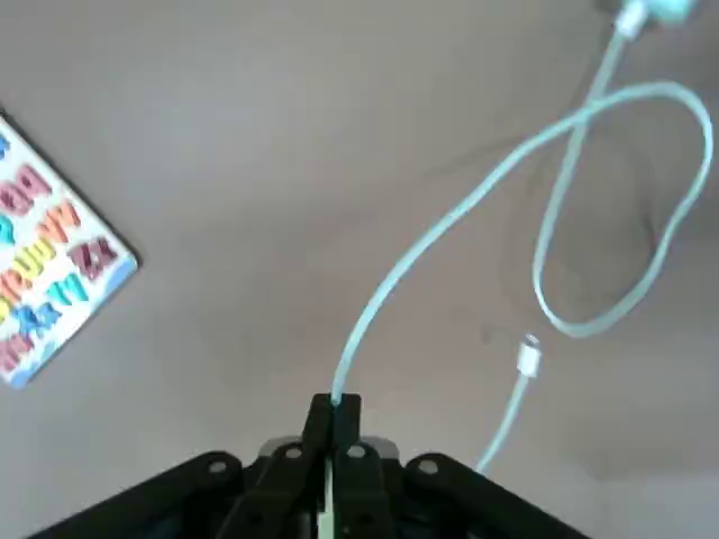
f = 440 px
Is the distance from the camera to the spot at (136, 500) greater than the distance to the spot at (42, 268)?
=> No
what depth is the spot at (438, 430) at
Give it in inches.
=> 17.4 inches from the camera.
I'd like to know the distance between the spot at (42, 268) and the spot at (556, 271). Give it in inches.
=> Roughly 20.2 inches in a straight line.
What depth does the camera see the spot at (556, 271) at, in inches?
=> About 13.6 inches.
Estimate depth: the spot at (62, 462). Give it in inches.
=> Roughly 24.1 inches.
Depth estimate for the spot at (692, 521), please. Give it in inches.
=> Maybe 16.5 inches.
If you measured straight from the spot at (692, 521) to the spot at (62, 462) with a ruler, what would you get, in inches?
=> They're about 30.2 inches apart.
